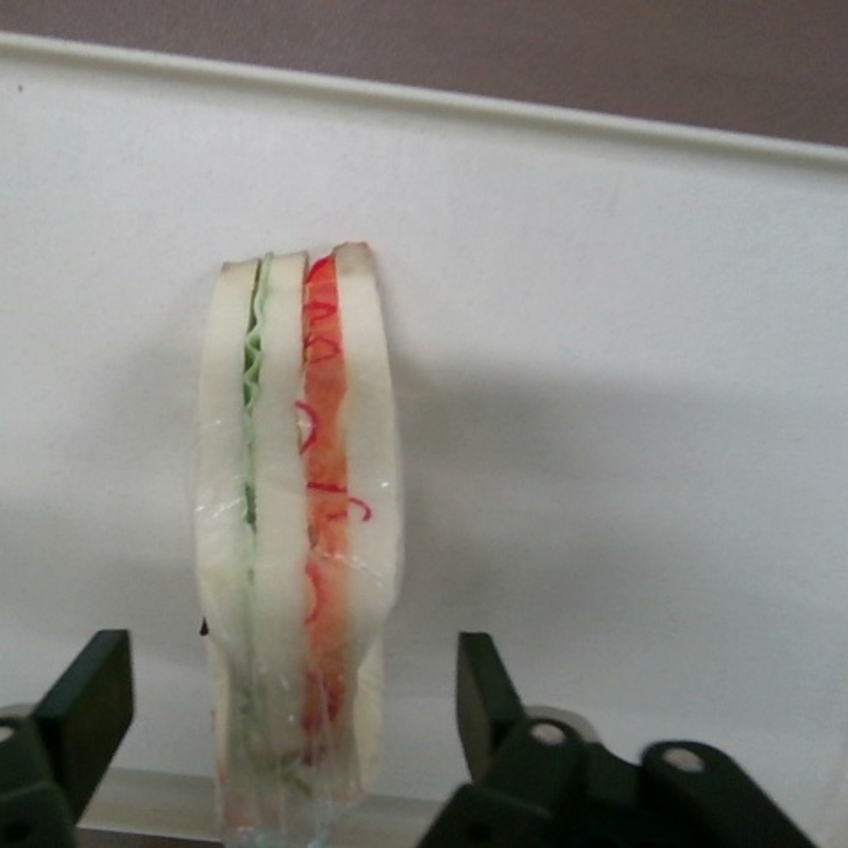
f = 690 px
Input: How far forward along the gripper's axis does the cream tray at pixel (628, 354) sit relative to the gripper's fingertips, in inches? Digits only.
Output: 2.6
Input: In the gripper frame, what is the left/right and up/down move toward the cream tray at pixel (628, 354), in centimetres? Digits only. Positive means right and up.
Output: [+10.1, +6.8]
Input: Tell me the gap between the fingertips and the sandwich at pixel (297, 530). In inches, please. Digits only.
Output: 1.3
